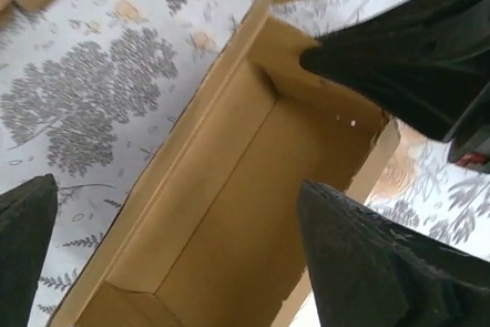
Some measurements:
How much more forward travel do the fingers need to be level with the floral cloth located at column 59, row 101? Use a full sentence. Moving straight along its axis, the tool tip reaches the level of the floral cloth after 0.156 m.
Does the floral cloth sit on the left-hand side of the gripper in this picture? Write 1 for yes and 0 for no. 1
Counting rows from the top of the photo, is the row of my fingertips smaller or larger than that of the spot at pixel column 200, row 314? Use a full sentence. The row number is smaller for the fingertips.
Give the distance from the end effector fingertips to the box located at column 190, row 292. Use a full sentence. The box located at column 190, row 292 sits 0.207 m from the gripper's fingertips.
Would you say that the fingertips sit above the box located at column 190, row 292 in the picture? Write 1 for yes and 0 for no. 1.
